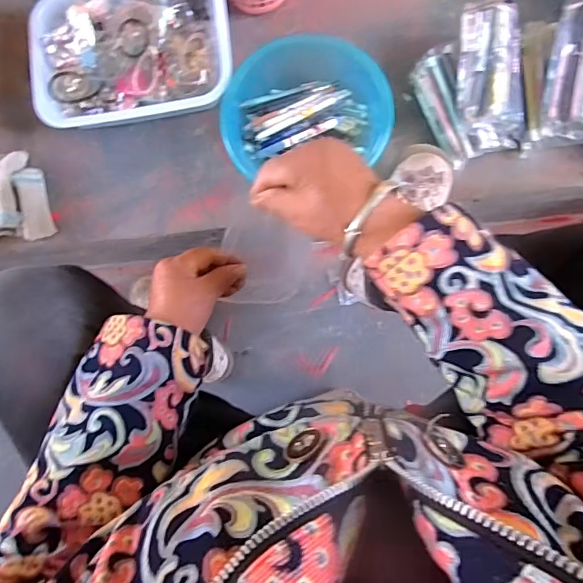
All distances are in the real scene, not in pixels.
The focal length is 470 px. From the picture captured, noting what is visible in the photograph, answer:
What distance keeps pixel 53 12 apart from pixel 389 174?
1.755 ft

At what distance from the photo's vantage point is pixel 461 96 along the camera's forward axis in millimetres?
657

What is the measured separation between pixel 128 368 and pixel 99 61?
493 millimetres

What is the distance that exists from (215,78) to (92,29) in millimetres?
194

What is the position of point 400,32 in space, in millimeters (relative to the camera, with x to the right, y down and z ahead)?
(159, -393, 725)

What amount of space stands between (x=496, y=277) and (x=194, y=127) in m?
0.553

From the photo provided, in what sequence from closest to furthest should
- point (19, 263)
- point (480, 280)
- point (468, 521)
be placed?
point (468, 521), point (480, 280), point (19, 263)

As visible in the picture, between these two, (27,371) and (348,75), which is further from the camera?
(348,75)

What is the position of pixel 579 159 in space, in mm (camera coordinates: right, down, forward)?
(404, -189, 712)

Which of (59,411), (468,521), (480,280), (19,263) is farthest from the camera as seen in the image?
(19,263)

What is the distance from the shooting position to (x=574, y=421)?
297 millimetres

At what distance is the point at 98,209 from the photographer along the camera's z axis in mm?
676

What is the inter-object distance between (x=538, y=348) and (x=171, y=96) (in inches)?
23.03

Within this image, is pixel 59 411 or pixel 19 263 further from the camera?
pixel 19 263

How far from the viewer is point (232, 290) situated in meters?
0.474

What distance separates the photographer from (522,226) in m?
0.907

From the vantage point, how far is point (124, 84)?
2.124 feet

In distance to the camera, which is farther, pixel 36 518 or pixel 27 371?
pixel 27 371

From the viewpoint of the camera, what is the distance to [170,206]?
2.274ft

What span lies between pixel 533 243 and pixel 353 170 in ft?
0.634

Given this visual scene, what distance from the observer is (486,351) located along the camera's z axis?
316 mm

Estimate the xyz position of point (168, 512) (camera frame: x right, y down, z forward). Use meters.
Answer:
(-0.066, 0.116, 0.242)

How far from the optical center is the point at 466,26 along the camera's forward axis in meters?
0.644
